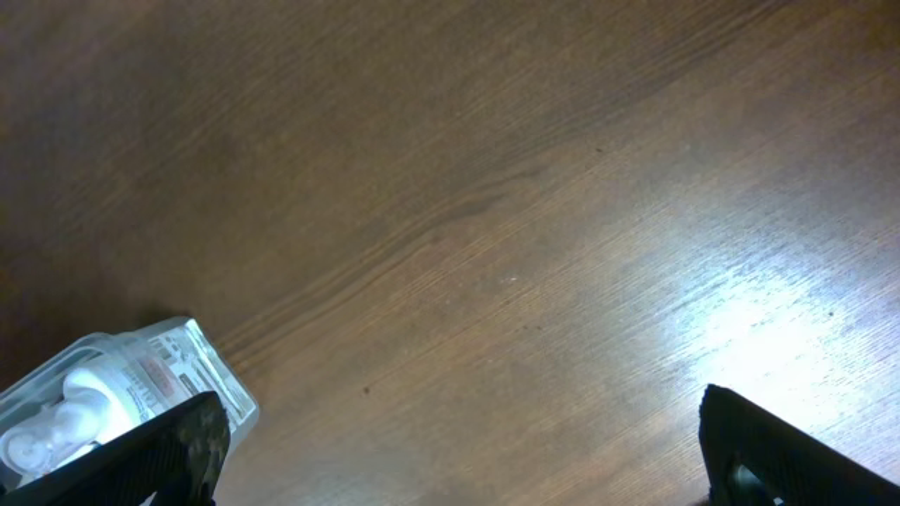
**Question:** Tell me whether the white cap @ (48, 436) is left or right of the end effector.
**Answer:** Left

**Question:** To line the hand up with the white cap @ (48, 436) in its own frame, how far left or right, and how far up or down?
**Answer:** Left by 242 millimetres / down by 145 millimetres

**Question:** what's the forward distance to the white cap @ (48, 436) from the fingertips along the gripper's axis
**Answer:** 129 millimetres

